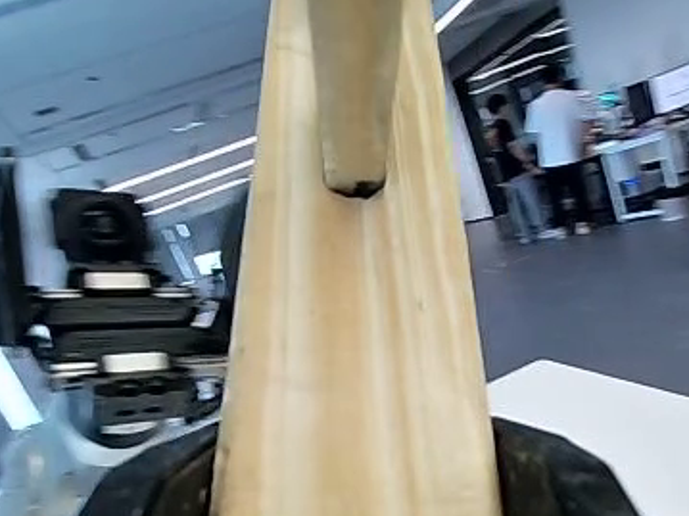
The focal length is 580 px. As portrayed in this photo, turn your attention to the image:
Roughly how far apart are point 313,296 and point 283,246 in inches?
0.47

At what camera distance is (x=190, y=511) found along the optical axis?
7.3 centimetres

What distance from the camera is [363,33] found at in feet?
0.27

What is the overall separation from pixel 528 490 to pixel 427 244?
45 millimetres

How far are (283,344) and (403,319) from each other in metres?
0.02

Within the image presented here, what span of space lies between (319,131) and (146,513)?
0.231 ft

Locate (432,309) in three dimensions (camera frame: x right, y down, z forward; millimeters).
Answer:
(14, 8, 92)

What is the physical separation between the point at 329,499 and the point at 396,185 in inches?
2.21

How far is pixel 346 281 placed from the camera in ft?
0.31

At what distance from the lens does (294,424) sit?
0.08 m

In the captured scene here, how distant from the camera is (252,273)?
101 mm

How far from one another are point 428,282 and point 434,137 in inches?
1.24

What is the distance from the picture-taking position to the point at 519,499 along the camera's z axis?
7.1 cm

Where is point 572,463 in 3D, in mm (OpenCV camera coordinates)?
(29, 25, 68)

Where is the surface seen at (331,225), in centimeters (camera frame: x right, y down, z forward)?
(-0.2, -0.5, 10.2)

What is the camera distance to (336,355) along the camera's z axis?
0.09m

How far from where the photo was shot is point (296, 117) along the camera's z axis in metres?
0.12

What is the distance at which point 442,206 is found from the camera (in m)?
0.10
